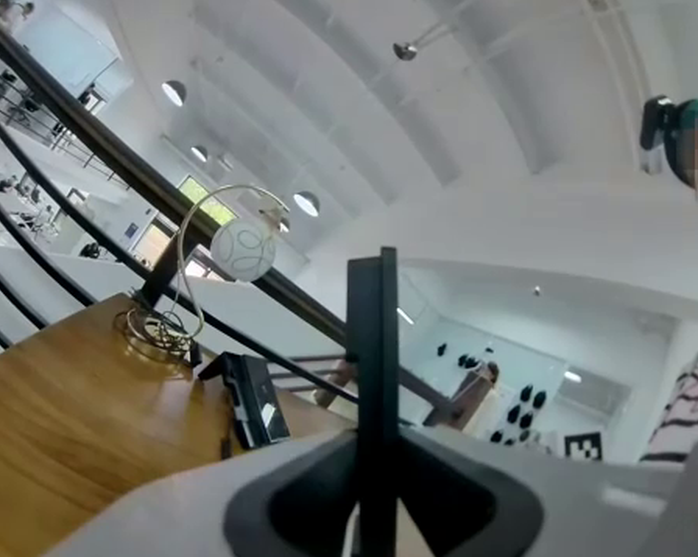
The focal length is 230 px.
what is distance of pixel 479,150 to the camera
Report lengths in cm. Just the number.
293.1
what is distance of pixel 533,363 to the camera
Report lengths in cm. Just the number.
289.2
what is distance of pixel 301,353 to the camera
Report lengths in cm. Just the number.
252.4
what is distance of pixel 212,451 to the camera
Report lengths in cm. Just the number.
28.6
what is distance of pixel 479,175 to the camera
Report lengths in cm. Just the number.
324.1
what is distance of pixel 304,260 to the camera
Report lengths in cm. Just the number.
665.1
